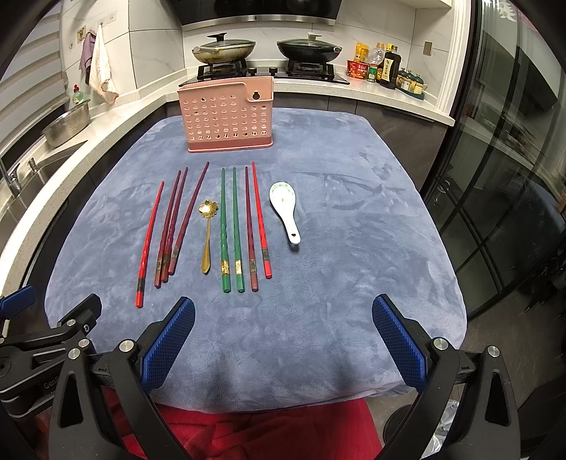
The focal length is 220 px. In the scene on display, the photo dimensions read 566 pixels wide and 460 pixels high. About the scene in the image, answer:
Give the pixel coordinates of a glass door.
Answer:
(513, 177)

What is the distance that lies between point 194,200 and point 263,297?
19.3cm

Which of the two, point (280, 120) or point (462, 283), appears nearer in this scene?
point (280, 120)

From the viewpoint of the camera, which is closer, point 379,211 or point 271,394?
point 271,394

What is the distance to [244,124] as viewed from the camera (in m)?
0.38

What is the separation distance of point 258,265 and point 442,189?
118.6cm

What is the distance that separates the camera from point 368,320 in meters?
0.22

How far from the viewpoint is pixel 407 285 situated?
0.795 ft

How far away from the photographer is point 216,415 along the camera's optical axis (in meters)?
0.15

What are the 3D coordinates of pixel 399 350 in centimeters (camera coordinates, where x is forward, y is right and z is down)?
(7.6, 5.0, 4.9)

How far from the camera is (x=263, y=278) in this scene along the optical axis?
9.75 inches

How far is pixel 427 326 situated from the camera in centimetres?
20.6

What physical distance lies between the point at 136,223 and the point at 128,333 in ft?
0.58

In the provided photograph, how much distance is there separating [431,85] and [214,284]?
136.0 cm

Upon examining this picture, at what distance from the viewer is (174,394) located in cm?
15.9

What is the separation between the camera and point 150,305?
0.22 meters

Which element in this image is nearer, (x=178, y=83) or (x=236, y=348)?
(x=236, y=348)

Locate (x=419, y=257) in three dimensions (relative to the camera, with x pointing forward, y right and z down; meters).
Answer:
(0.269, 0.192, 0.028)
